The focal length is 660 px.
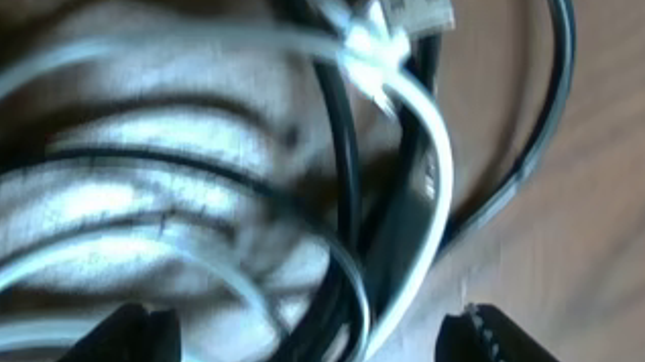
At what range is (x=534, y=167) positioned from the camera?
6.56 inches

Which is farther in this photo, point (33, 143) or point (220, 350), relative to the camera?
point (220, 350)

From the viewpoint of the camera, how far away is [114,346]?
0.081 m

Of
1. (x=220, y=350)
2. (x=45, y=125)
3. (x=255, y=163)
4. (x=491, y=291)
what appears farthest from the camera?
(x=491, y=291)

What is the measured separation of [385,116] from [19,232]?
77 millimetres

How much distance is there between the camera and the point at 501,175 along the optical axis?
16.6cm

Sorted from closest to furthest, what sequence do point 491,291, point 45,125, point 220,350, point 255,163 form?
point 45,125
point 255,163
point 220,350
point 491,291

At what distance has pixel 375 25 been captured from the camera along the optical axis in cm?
12.7

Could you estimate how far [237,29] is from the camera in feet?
0.386

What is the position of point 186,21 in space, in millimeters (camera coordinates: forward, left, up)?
(116, 25, 29)

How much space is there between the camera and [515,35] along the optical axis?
147mm

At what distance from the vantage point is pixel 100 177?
0.124 metres

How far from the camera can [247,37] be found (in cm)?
11.9

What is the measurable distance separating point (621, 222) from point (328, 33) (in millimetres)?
118

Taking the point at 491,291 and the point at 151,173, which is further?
the point at 491,291

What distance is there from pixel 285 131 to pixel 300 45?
20 millimetres

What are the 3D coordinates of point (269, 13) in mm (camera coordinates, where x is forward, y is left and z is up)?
(121, 10, 31)

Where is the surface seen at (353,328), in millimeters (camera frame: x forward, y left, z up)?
(157, -7, -33)

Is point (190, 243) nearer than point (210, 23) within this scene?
No

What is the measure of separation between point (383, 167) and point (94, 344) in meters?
0.084

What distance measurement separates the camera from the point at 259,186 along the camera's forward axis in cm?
13.6

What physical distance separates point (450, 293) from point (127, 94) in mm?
103

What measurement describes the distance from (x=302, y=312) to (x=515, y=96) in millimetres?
71
